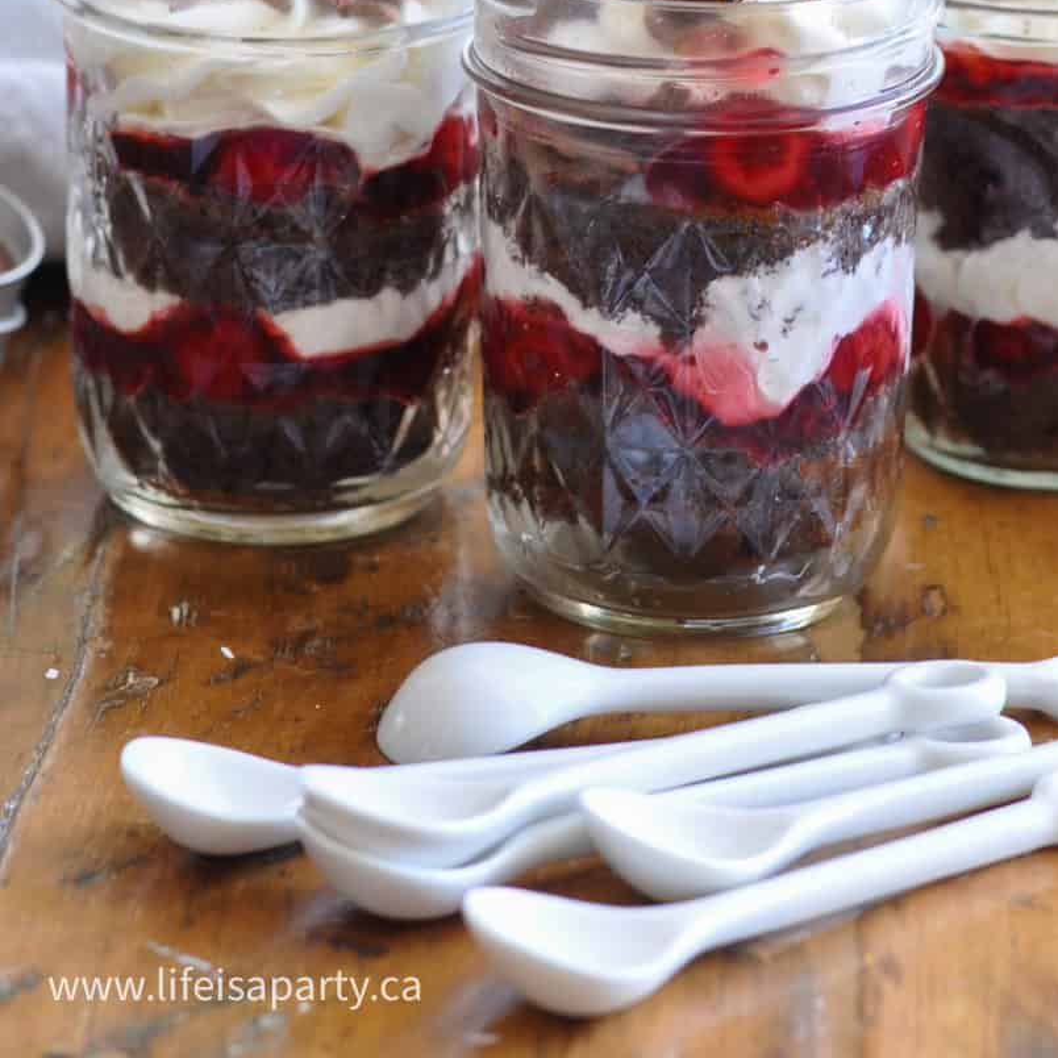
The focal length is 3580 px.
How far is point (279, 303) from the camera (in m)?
0.57
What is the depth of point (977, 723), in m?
0.53
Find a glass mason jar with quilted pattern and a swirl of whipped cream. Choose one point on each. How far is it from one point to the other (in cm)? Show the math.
Glass mason jar with quilted pattern: pixel (695, 248), depth: about 53.2 cm
Swirl of whipped cream: pixel (278, 65), depth: about 55.8 cm
Offset in the image plane: about 7.2 cm
Depth offset = 55.8 - 53.2 = 2.6 cm
Straight-line distance = sqrt(offset in the image plane^2 + depth offset^2) = sqrt(7.2^2 + 2.6^2) = 7.7 cm
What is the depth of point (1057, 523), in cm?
60.7
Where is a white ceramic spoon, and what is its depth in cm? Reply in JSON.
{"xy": [562, 692], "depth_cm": 53.1}
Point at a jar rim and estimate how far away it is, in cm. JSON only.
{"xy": [700, 65], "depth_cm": 52.4}
